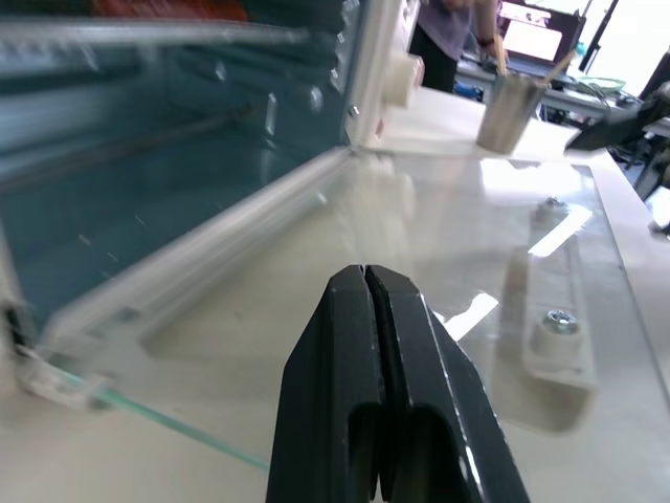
Give me the range from the camera to pixel (292, 220).
28.3 centimetres
At what distance from the camera does pixel (81, 413) appear?
15.0 centimetres
In this picture, how far from the camera is pixel (479, 140)?
54.9 centimetres
